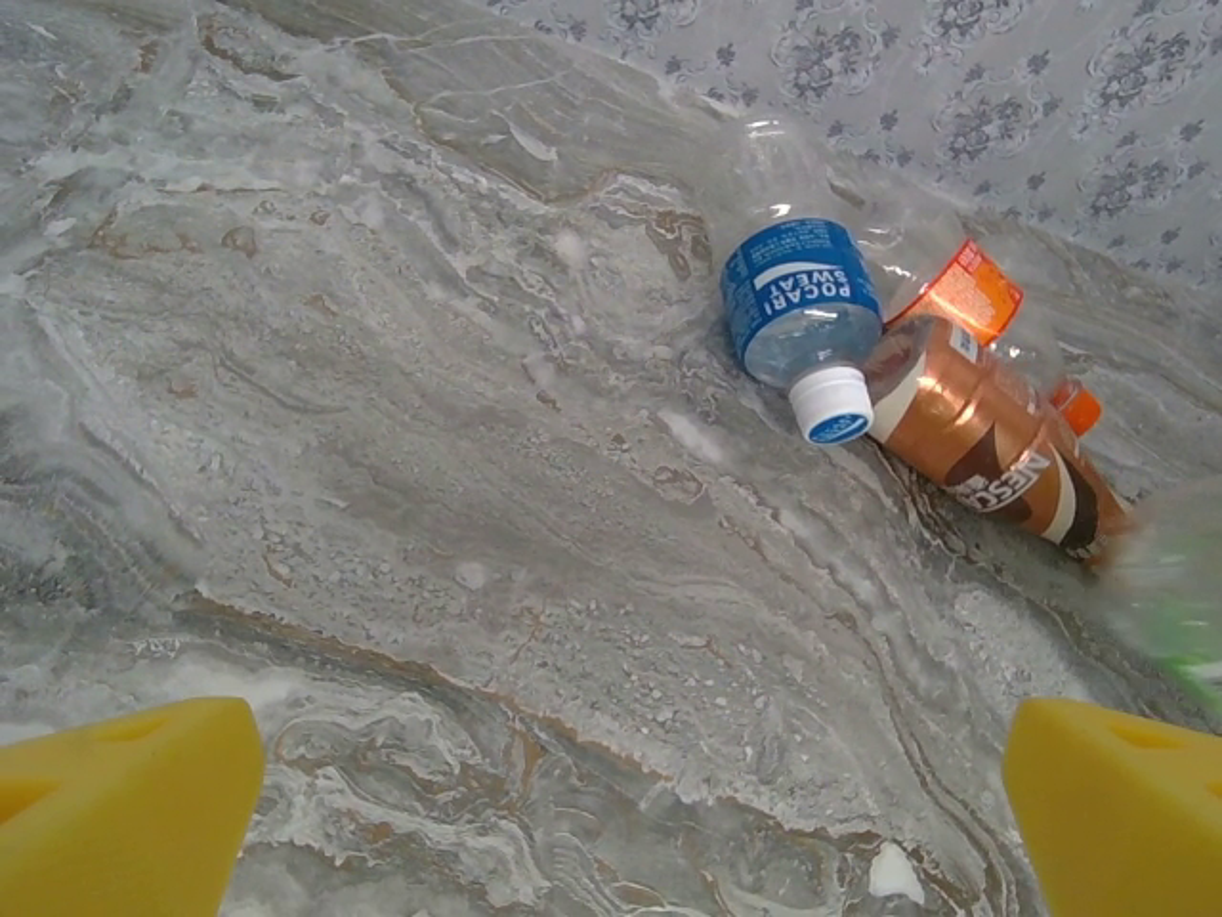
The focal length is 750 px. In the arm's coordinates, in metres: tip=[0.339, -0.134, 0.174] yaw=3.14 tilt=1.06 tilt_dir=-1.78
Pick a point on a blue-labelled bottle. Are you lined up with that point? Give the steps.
Blue-labelled bottle: pixel (802, 304)
Where the gripper would land if lowered straight down: (451, 856)
Error right in the picture ~ 0.108 m
Error up in the picture ~ 0.197 m
Picture right, in the arm's axes = (cos(yaw), sin(yaw)) = (cos(3.14), sin(3.14)) = (-1.000, 0.002)
Picture up, in the arm's axes = (-sin(yaw), cos(yaw)) = (-0.002, -1.000)
Move = error right * picture right + error up * picture up = 0.108 * (-1.000, 0.002) + 0.197 * (-0.002, -1.000) = (-0.108, -0.197) m
New position = tip + move = (0.339, -0.134) + (-0.108, -0.197) = (0.231, -0.331) m
Distance to move = sqrt((-0.108)**2 + (-0.197)**2) = 0.225 m
Lined up (within 0.02 m)? 0.225 >= 0.02, so no
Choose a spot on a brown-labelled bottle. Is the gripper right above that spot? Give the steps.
Brown-labelled bottle: pixel (984, 449)
Where the gripper would land if lowered straight down: (451, 856)
Error right in the picture ~ 0.194 m
Error up in the picture ~ 0.151 m
Picture right, in the arm's axes = (cos(yaw), sin(yaw)) = (cos(3.14), sin(3.14)) = (-1.000, 0.002)
Picture up, in the arm's axes = (-sin(yaw), cos(yaw)) = (-0.002, -1.000)
Move = error right * picture right + error up * picture up = 0.194 * (-1.000, 0.002) + 0.151 * (-0.002, -1.000) = (-0.194, -0.151) m
New position = tip + move = (0.339, -0.134) + (-0.194, -0.151) = (0.145, -0.285) m
Distance to move = sqrt((-0.194)**2 + (-0.151)**2) = 0.246 m
Lined up (within 0.02 m)? 0.246 >= 0.02, so no
